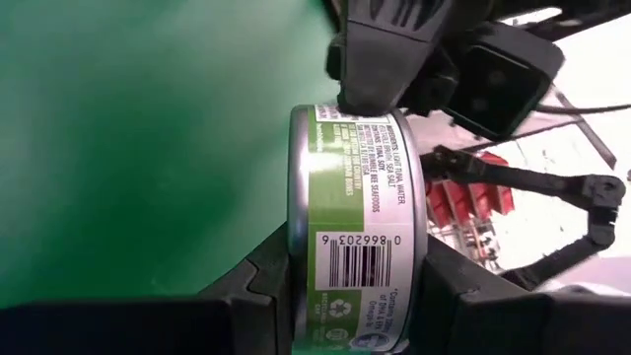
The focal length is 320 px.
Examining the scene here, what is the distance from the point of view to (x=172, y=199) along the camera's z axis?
0.525ft

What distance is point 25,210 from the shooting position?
0.343ft

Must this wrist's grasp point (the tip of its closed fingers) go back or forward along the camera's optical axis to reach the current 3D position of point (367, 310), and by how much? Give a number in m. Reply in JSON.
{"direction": "back", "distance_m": 0.032}

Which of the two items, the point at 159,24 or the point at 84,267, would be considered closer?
the point at 84,267

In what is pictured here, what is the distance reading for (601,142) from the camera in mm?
2515

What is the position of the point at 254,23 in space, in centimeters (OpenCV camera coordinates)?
(-5.9, -14.8, 29.8)

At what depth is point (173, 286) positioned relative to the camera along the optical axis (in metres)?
0.146

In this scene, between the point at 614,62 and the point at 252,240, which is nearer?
the point at 252,240

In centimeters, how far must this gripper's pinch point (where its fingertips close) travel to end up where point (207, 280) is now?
9.3

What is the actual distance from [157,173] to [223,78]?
103 millimetres

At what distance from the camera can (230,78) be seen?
0.239m

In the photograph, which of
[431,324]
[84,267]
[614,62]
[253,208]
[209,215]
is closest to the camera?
[431,324]

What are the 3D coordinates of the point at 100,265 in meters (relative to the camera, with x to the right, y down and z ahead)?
(-0.083, 0.032, 0.120)

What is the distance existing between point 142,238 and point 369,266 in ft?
0.362

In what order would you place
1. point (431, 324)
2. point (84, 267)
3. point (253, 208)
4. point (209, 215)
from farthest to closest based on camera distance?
point (253, 208), point (209, 215), point (84, 267), point (431, 324)

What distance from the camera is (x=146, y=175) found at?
151 mm

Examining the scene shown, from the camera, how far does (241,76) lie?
9.92 inches

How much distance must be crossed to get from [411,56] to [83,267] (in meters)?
0.138

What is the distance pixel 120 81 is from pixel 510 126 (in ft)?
0.656

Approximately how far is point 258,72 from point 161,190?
162 millimetres

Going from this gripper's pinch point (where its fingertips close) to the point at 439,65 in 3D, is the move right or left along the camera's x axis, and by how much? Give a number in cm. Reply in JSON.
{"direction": "right", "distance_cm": 5.0}

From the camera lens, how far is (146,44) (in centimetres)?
17.3

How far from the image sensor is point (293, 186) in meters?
0.079

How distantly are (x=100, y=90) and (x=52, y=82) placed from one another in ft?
0.060

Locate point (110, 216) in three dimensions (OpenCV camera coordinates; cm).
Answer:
(-8.5, 1.5, 13.0)

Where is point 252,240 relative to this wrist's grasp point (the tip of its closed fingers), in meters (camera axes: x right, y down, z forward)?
(-0.053, 0.020, 0.100)

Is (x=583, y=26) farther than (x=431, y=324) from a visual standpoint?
Yes
